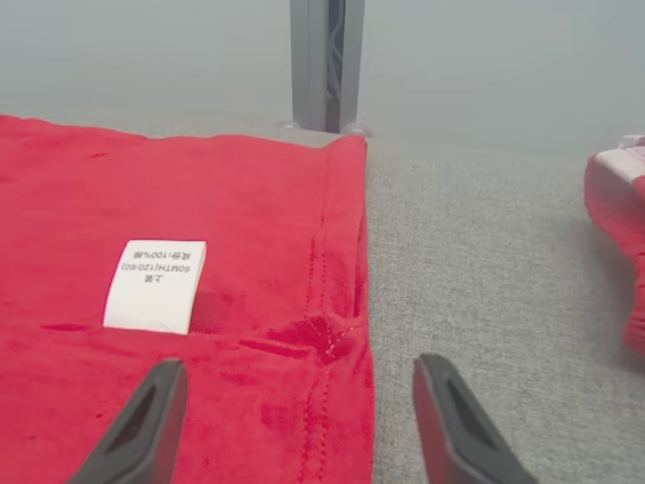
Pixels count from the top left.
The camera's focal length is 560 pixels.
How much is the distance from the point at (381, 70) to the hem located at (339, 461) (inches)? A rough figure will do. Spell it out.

twenty-one inches

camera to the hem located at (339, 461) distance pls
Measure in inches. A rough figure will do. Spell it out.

five inches

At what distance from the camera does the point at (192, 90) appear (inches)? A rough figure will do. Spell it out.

twenty-five inches

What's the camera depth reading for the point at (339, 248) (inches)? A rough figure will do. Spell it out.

eight inches

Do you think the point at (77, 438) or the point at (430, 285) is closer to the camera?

the point at (77, 438)

